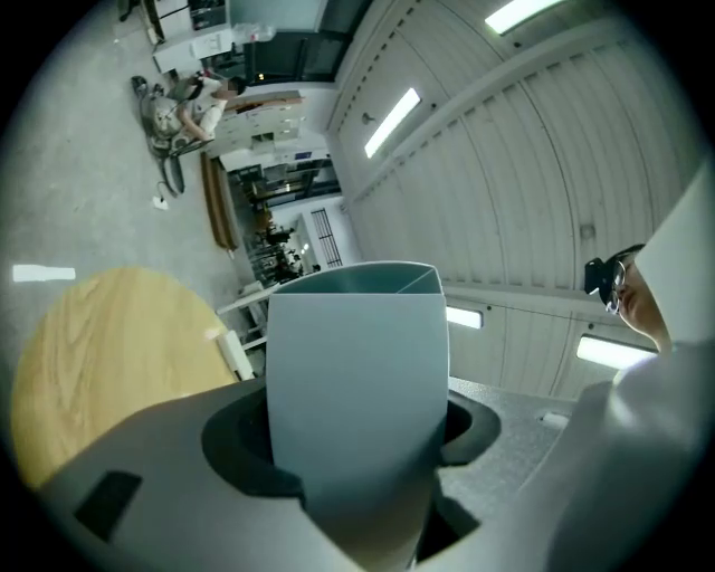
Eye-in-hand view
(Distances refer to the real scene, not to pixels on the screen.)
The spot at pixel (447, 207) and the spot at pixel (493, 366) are 242 cm apart.
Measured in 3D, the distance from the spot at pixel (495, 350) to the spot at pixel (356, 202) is 387 cm.
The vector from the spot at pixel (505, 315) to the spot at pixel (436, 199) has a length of 174 cm.
